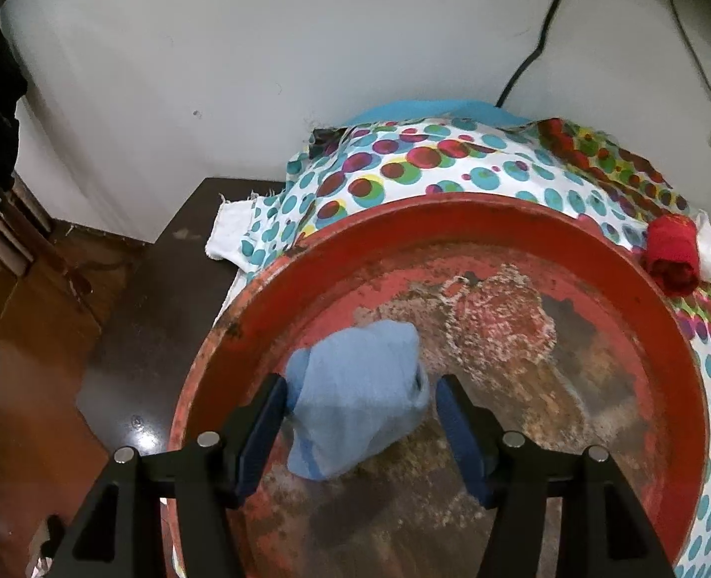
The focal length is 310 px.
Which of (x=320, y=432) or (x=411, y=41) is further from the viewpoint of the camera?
(x=411, y=41)

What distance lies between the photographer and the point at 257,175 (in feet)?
1.619

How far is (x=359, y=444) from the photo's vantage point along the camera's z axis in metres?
0.109

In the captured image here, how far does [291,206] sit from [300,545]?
11.85 inches

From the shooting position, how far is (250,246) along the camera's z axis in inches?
14.85

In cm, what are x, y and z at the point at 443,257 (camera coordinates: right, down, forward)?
(5.9, -2.1, 19.8)

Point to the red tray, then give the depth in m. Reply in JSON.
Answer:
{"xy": [610, 271], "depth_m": 0.157}

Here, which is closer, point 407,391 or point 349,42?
point 407,391

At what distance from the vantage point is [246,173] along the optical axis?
49.7cm

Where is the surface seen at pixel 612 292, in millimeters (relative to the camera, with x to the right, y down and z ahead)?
(184, 1, 162)

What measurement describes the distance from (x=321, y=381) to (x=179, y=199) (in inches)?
28.31

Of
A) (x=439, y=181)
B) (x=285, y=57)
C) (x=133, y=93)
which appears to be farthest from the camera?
(x=133, y=93)

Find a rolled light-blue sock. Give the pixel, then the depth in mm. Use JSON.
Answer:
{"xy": [361, 391], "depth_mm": 113}

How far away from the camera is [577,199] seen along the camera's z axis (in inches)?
8.41

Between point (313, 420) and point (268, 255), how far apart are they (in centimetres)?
23.6

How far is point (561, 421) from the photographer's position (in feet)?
0.446

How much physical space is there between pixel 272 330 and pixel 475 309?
12.2 centimetres

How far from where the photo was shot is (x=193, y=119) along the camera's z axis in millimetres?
411

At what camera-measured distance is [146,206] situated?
28.72 inches
